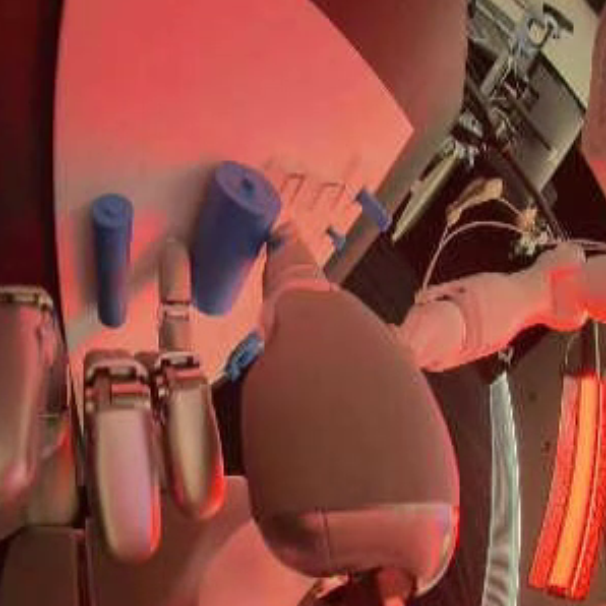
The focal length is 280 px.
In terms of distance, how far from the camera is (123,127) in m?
0.067

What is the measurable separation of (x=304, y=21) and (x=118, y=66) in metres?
0.079

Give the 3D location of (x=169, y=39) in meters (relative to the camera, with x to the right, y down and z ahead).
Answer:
(-0.035, -0.065, 0.061)

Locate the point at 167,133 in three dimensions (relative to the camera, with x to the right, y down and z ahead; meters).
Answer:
(-0.045, -0.050, 0.083)

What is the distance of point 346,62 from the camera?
0.445 feet

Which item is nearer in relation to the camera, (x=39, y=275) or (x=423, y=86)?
(x=39, y=275)

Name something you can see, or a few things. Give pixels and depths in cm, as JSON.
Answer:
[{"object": "thinner blue peg", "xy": [110, 257], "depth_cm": 7.7}, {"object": "blue cylinder", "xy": [232, 234], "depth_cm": 11.4}]

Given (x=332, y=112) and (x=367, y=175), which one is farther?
(x=367, y=175)

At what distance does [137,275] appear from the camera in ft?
0.377

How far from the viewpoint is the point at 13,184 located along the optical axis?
46 millimetres

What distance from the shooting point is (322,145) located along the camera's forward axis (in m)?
0.176

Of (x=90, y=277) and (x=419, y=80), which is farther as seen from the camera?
(x=419, y=80)

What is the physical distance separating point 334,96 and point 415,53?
118 millimetres

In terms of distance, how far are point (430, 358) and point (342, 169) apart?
30.4 centimetres

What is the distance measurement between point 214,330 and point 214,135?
0.163 metres

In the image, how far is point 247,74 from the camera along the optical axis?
94 millimetres

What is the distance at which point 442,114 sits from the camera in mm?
443

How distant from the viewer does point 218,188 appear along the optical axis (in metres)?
0.105
